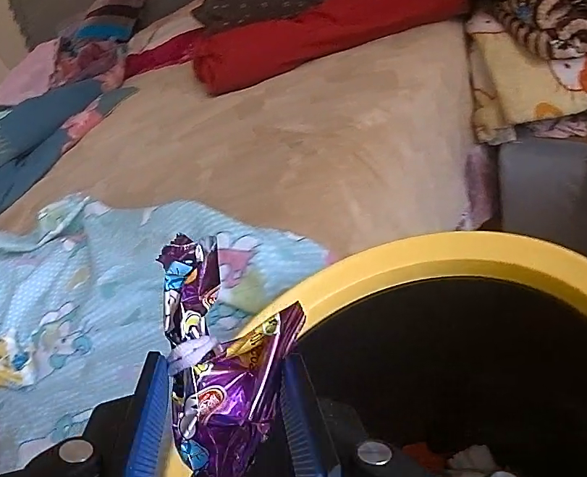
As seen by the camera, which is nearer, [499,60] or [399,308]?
[399,308]

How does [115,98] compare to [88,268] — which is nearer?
[88,268]

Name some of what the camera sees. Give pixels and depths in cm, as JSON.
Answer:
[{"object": "purple snack wrapper", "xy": [228, 399], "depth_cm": 10.7}]

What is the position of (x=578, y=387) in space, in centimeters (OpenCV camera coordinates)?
(17.8, 8.6, 21.9)

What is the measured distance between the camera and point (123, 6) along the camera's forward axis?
139.6 centimetres

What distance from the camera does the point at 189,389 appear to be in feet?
0.357

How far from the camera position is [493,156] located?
2.334ft

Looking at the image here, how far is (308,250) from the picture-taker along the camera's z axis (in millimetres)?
374

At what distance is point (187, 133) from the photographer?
680 millimetres

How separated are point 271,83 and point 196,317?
64.5 cm

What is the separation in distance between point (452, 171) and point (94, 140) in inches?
29.40

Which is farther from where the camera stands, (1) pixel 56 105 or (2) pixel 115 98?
(2) pixel 115 98

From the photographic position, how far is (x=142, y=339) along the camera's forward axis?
32.8 cm

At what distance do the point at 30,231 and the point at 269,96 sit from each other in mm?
466

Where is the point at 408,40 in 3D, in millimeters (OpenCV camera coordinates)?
(193, -315, 646)

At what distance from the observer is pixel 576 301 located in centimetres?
21.2

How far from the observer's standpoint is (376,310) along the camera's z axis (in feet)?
0.908

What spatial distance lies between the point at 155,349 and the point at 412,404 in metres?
0.208
